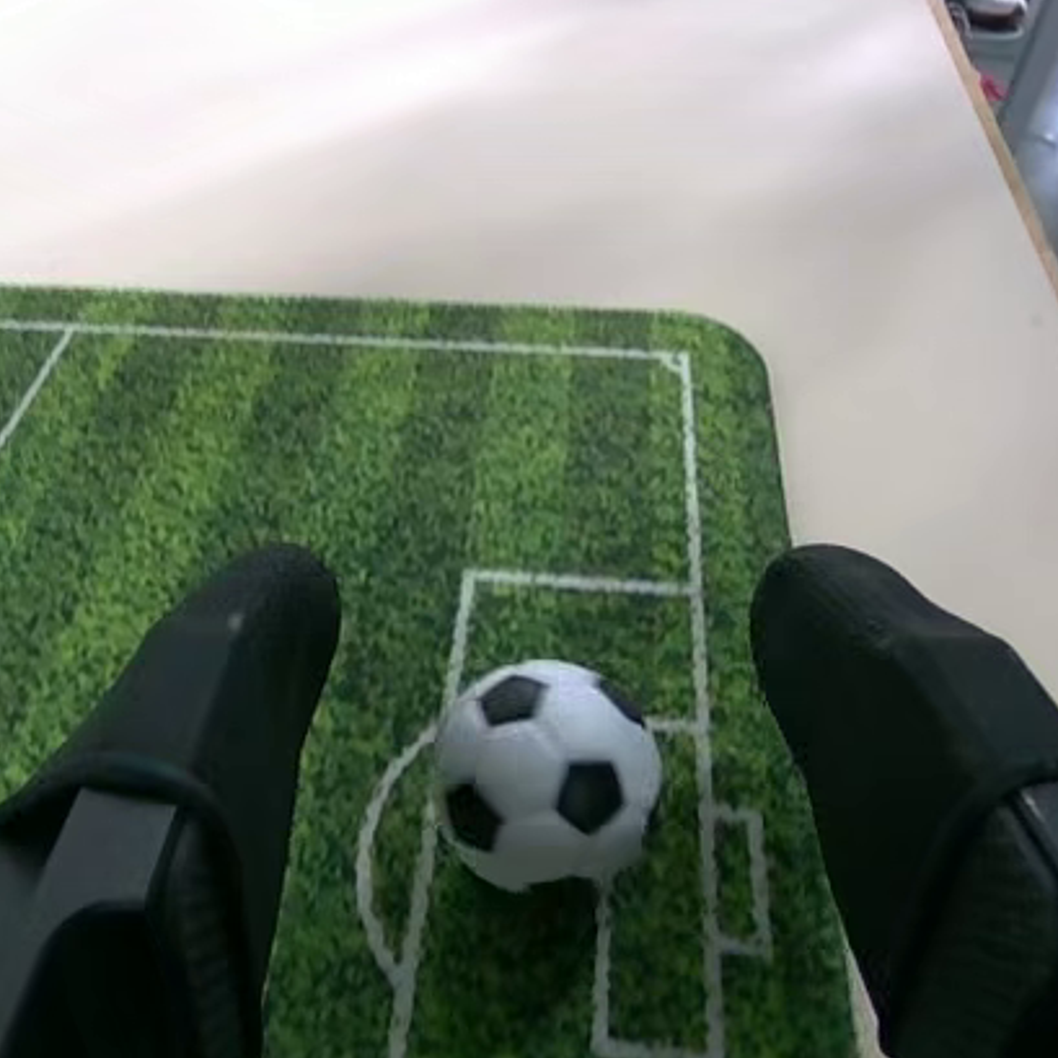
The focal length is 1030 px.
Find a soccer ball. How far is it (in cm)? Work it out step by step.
Location: (547, 756)
Opposite edges: (535, 660), (560, 879)
Apparent size = √((560 − 535)² + (879 − 660)²) = 220 px
Actual size ≈ 2.1 cm
Distance from the camera = focal length × actual size / apparent size = 1030 × 2.1 / 220 = 9.8 cm
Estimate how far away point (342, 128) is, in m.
0.223
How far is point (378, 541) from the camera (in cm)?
13.8
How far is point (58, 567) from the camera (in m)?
0.137
